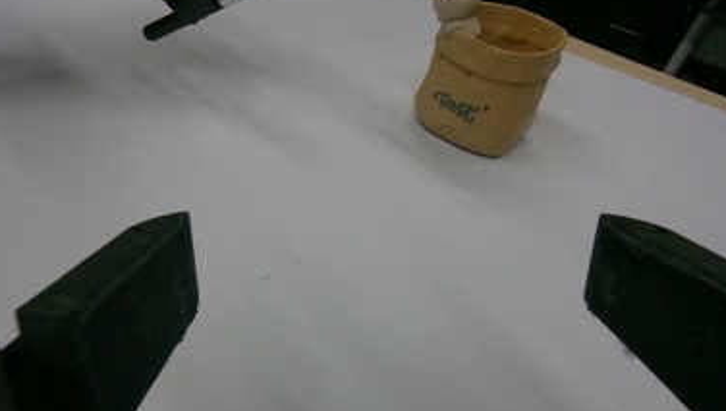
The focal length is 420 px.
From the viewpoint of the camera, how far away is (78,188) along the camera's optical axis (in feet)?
0.80

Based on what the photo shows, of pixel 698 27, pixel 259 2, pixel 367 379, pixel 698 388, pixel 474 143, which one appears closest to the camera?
pixel 698 388

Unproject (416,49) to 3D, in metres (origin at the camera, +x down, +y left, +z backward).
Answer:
(-0.151, -0.051, -0.404)

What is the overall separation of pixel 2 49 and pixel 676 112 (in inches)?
22.55

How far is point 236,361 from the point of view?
0.18 metres

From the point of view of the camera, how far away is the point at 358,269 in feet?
0.72

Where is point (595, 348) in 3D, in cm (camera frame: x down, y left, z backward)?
(6.6, -10.8, -19.7)

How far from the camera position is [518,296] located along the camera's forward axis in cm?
21.4

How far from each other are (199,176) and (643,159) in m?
0.31

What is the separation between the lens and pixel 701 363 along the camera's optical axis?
0.07 metres

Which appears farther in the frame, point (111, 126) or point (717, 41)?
point (717, 41)

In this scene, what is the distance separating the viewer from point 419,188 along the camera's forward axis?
265 mm

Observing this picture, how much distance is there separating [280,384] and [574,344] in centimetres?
13.5

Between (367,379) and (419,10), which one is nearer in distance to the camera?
(367,379)

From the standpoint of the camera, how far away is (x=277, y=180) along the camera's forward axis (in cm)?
26.1

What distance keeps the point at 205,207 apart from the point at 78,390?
0.632 ft

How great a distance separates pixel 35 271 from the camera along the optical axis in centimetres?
20.3
